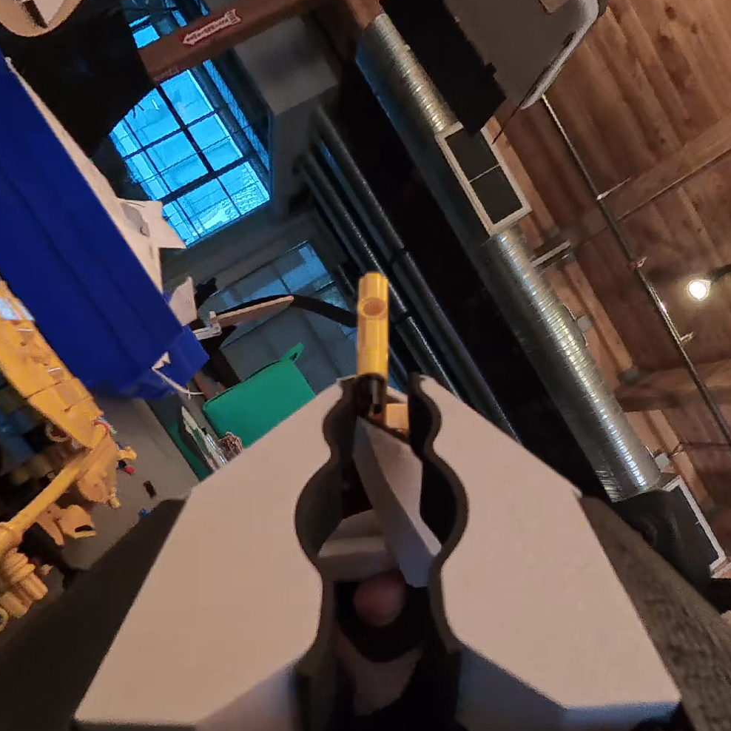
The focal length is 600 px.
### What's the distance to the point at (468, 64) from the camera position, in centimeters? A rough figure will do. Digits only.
92

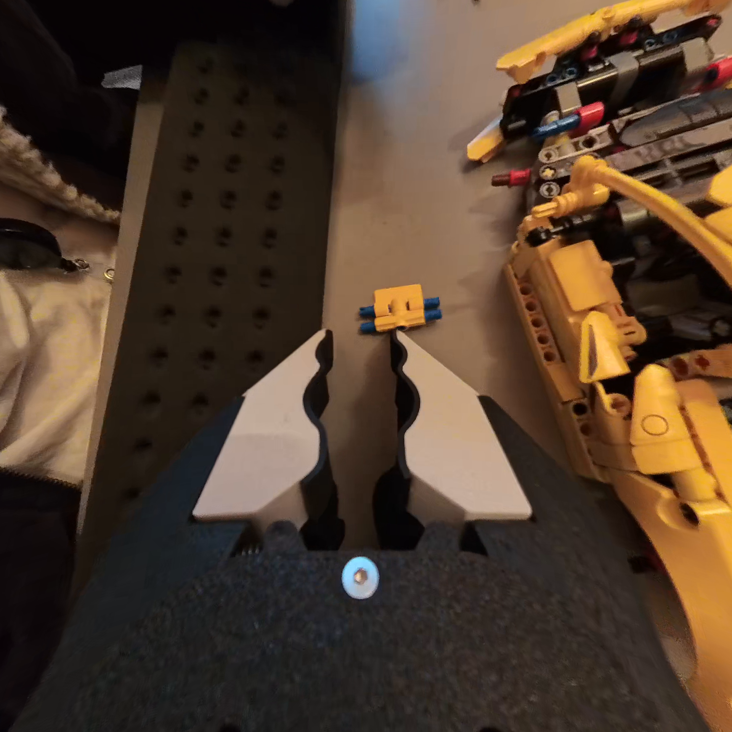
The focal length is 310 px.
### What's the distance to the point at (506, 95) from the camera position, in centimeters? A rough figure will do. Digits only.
15

